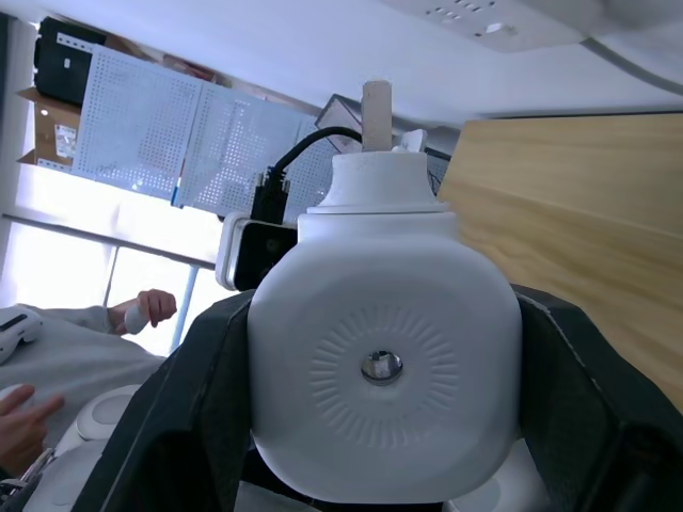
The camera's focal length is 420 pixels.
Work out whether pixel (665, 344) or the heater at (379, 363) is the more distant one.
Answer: Pixel (665, 344)
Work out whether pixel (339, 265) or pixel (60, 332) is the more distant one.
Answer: Pixel (60, 332)
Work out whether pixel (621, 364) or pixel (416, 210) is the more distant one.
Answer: Pixel (416, 210)
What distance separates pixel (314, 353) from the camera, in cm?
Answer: 8.1 centimetres
